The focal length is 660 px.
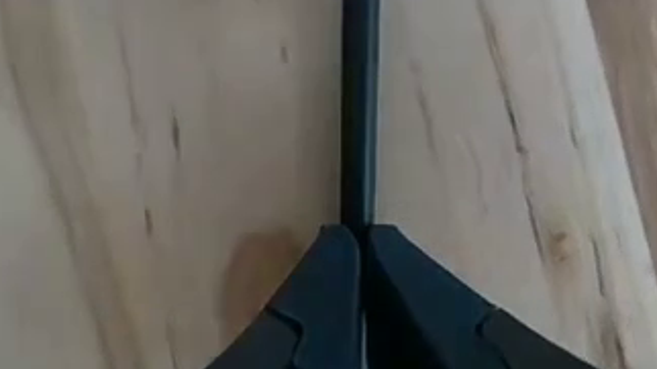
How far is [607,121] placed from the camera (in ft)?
0.294

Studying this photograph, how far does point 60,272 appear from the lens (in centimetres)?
8.3

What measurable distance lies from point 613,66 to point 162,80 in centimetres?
5.9

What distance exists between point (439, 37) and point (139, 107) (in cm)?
4.0

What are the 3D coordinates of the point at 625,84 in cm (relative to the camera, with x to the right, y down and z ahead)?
(4.0, -1.3, 8.9)

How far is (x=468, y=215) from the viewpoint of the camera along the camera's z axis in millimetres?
90

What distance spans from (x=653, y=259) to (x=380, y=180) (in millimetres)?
39

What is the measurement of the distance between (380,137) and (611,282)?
0.123ft

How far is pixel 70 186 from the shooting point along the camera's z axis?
83mm

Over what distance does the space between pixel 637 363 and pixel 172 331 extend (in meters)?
0.063

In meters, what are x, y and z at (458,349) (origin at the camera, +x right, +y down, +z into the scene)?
(0.013, 0.016, 0.067)

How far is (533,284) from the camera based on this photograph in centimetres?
9.2

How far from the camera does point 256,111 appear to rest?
8.3cm

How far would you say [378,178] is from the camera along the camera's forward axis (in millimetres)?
87

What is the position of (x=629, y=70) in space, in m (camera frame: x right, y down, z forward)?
(0.040, -0.015, 0.089)

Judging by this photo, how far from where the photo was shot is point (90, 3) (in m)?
0.080

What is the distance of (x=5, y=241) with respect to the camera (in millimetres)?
82

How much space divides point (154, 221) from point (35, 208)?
1.7 centimetres
